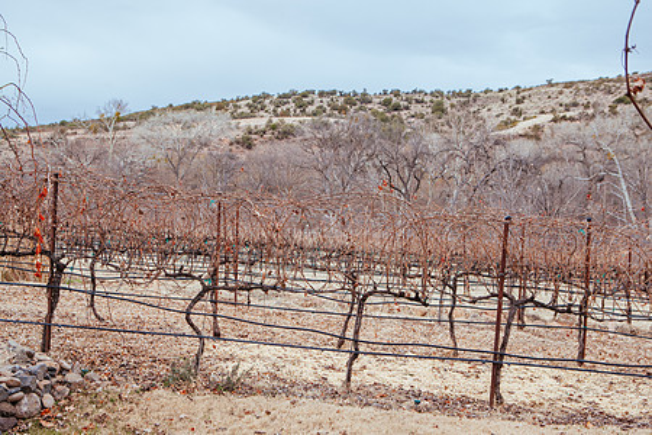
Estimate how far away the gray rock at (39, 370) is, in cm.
407.0
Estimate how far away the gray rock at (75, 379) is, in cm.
430.9
